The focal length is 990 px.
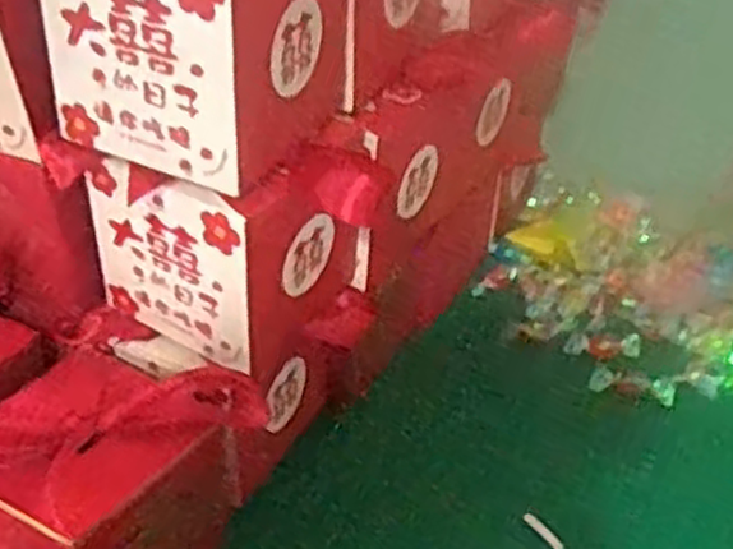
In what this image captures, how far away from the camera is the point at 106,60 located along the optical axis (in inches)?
13.65

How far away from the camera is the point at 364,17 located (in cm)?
39.8

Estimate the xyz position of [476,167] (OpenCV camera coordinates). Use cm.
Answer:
(6.1, -5.9, 54.7)

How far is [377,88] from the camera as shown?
0.430 meters

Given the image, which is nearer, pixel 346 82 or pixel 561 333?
pixel 346 82

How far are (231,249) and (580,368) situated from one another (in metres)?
0.256

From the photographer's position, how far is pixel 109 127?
0.363 m

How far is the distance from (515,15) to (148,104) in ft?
0.766

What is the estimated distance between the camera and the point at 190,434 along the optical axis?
1.333ft

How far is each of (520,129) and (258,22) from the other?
0.954 ft

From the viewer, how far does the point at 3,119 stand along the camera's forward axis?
1.271ft

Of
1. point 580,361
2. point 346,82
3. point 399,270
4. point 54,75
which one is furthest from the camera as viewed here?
point 580,361

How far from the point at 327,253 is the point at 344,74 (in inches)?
3.02

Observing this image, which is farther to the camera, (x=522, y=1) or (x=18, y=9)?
(x=522, y=1)

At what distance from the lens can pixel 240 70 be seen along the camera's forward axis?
0.328 metres

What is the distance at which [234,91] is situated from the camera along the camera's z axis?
33.0 centimetres

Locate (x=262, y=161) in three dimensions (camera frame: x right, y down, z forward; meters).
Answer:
(-0.038, -0.041, 0.358)

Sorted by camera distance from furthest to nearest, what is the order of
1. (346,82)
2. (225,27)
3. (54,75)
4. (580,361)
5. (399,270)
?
1. (580,361)
2. (399,270)
3. (346,82)
4. (54,75)
5. (225,27)

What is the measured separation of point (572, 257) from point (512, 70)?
0.449 feet

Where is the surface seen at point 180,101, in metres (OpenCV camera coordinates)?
(-0.064, -0.060, 0.341)

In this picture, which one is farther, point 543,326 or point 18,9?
point 543,326

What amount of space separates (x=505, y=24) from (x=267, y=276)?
204 mm

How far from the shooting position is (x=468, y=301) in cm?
58.9
